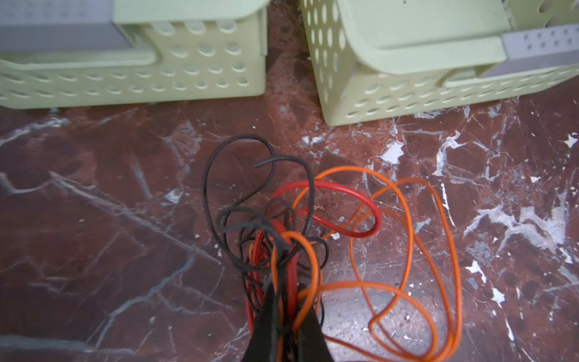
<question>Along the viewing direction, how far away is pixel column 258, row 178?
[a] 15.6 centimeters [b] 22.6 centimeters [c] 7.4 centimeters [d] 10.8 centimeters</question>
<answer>a</answer>
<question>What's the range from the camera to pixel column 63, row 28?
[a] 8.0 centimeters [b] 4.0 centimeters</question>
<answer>a</answer>
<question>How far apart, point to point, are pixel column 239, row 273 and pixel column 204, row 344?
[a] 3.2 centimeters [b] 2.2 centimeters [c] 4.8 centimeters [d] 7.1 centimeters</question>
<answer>c</answer>
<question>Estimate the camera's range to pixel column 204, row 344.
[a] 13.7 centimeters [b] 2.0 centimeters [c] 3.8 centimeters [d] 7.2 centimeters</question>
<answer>a</answer>
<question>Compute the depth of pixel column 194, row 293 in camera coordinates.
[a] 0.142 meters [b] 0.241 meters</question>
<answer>a</answer>
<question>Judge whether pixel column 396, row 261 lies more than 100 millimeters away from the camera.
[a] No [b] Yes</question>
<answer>b</answer>
